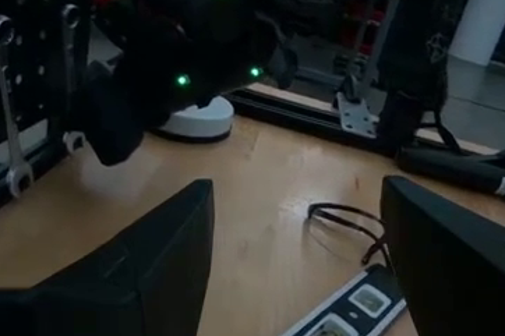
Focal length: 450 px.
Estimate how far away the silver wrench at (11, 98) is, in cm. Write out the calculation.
Physical size ≈ 14.0 cm
Endpoints: (3, 15), (21, 191)
Apparent size = √((21 - 3)² + (191 - 15)²) = 177 px
Distance from the camera = focal length · physical size / apparent size = 450 · 14.0 / 177 = 35.6 cm
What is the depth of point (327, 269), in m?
0.379
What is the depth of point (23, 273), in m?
0.295
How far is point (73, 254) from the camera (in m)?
0.322
